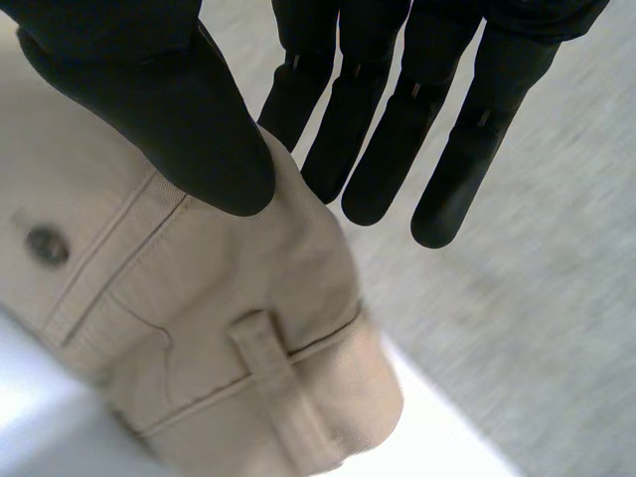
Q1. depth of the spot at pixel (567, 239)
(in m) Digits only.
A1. 0.504

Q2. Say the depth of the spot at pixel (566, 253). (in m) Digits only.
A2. 0.505

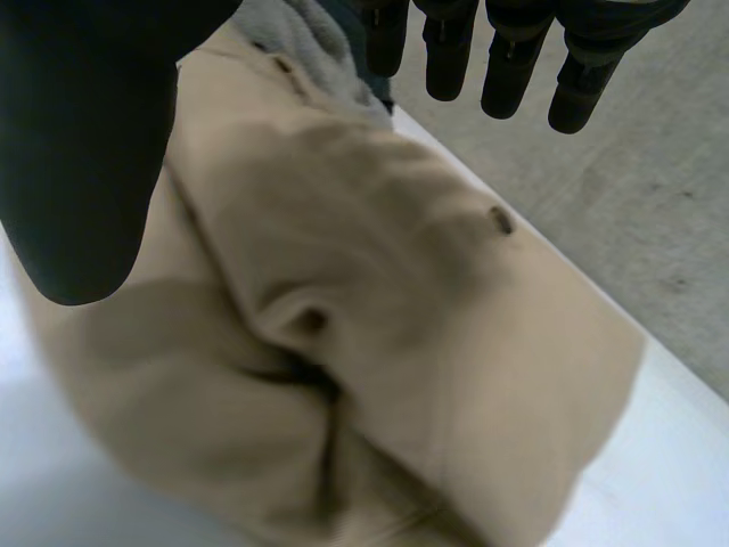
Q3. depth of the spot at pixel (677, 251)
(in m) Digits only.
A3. 0.607

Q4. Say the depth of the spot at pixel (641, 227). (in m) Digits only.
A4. 0.632

